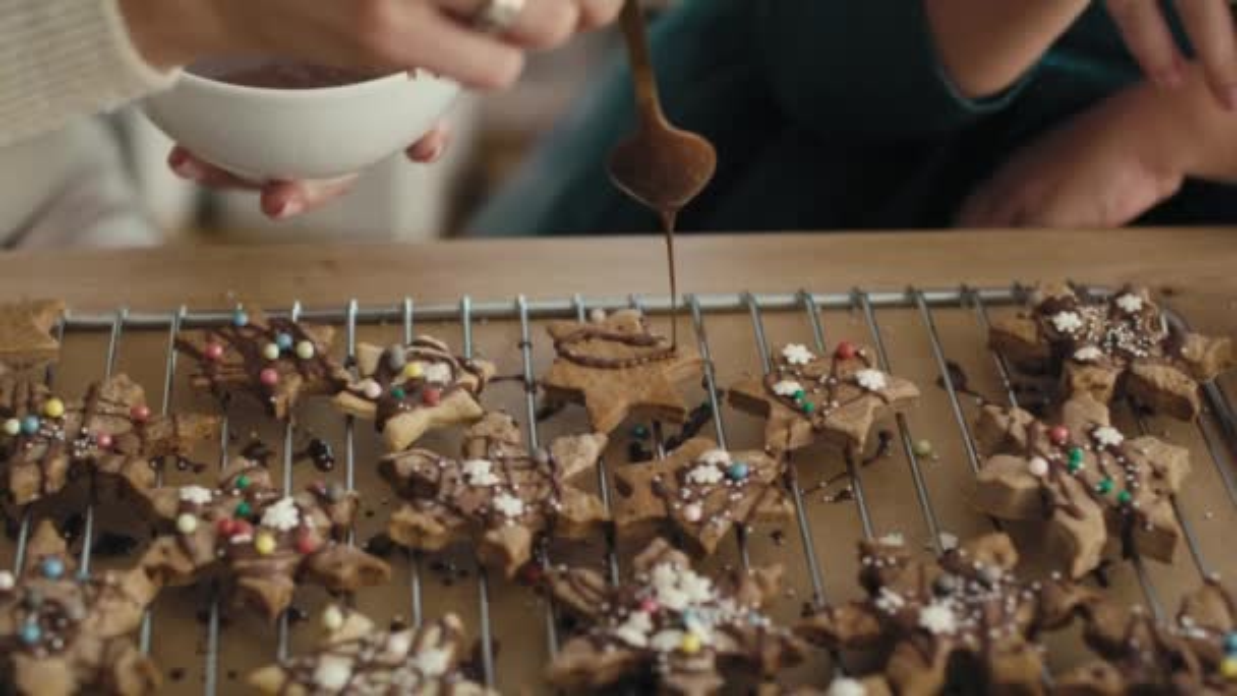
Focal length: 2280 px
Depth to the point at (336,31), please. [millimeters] 801
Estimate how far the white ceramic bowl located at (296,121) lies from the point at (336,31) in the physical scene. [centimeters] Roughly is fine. 11
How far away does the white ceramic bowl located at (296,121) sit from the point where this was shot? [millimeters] 909
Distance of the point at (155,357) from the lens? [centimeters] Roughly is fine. 99
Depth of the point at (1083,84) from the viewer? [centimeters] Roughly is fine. 115
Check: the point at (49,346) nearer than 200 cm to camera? yes
